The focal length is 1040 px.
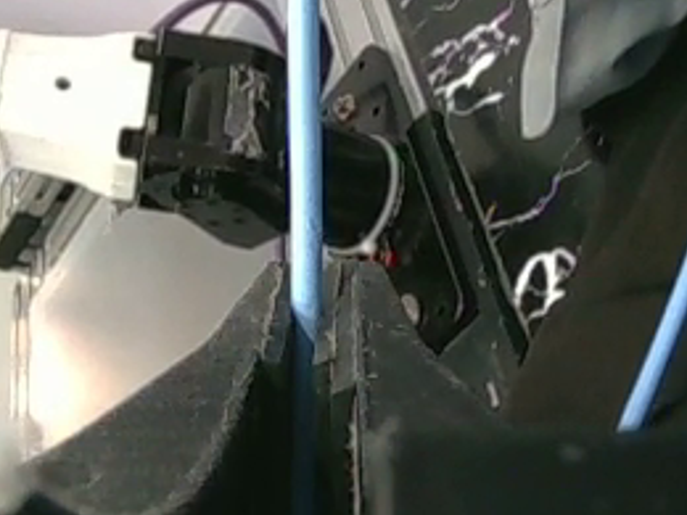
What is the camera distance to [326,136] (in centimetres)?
51.2

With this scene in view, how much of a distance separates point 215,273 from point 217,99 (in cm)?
26.7

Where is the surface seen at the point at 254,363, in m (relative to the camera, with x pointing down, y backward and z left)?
(0.010, -0.101, 0.008)

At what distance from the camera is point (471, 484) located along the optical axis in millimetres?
37

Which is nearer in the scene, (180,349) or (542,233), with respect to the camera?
(542,233)

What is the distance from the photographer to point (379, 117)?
57.4 centimetres

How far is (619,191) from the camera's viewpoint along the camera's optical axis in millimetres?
393

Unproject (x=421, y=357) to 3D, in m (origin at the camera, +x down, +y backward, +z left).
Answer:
(0.010, -0.103, -0.008)

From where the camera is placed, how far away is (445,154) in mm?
523

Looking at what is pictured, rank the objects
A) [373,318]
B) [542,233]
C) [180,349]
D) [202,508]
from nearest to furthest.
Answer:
1. [202,508]
2. [373,318]
3. [542,233]
4. [180,349]

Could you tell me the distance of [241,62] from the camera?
0.467m

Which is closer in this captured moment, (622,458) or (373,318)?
(622,458)

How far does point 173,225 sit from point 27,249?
14.33 inches

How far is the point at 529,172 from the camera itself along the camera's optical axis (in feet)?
1.531

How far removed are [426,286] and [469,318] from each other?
33 mm

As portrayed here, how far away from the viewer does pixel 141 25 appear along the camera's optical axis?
2.674 ft

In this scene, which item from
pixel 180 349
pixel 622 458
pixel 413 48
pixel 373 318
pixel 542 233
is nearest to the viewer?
pixel 622 458

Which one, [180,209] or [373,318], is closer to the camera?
[373,318]

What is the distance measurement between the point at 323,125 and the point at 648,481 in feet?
1.612

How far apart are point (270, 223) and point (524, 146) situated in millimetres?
123

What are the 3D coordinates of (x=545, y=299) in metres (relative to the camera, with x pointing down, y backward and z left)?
(0.017, -0.441, -0.085)

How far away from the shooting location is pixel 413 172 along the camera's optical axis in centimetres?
53.0
